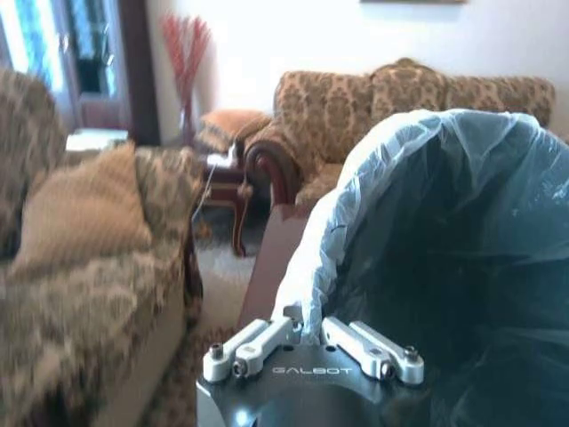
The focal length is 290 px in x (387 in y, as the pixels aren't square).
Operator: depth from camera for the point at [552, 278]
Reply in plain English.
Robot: The estimated depth of the point at [552, 278] from the camera is 0.2m.
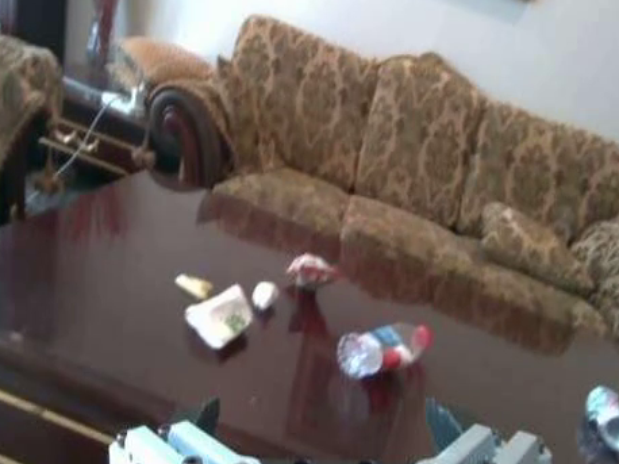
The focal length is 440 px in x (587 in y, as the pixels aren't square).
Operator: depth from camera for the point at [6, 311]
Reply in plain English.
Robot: The estimated depth of the point at [6, 311] from the camera is 0.6m.
